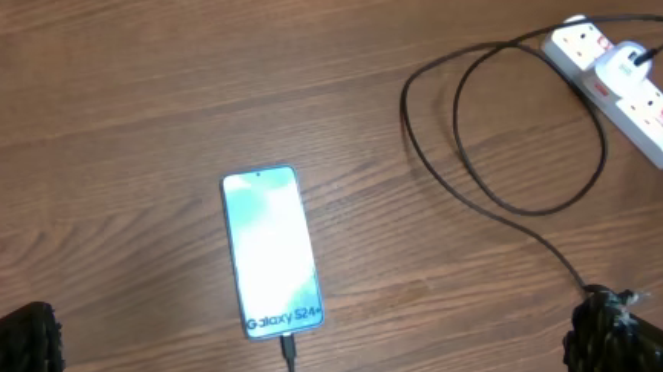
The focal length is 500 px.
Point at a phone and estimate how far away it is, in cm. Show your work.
Position in the image: (280, 305)
Edge pixels: (254, 170), (286, 332)
Size in pixels = sqrt((286 - 254)**2 + (332 - 170)**2) = 165 px
True size ~ 15.7 cm
Distance from the camera = focal length * true size / size in pixels = 500 * 15.7 / 165 = 47.6 cm
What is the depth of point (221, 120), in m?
0.516
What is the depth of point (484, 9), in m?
0.604
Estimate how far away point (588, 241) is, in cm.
54.2
